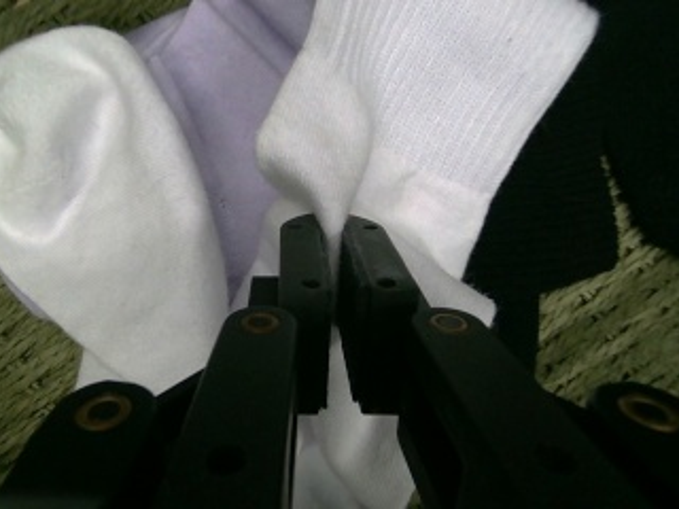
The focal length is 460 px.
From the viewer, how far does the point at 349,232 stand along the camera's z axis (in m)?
0.112

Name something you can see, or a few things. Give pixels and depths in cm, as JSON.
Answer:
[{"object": "black sock", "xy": [654, 117], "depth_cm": 17.5}, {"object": "ribbed white sock", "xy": [399, 117], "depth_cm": 12.3}]

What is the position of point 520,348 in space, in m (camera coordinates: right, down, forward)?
(0.059, 0.031, 0.156)

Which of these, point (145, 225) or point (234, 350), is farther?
point (145, 225)

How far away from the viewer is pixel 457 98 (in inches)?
4.76

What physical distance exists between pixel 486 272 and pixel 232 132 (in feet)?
0.299

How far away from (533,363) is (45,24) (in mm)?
194

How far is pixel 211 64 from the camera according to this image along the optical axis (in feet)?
0.457

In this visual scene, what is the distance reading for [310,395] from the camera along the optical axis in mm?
87

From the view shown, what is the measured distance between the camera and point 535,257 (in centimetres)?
15.5

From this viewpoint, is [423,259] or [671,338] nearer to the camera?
[423,259]

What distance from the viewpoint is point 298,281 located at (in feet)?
0.289

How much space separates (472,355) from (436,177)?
6.7 centimetres

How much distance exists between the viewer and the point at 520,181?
6.12 inches

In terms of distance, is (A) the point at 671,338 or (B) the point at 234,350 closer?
(B) the point at 234,350

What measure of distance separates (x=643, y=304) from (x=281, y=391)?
175mm

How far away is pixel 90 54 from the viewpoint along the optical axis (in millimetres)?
120

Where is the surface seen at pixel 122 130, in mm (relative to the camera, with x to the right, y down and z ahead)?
(-60, -34, 122)
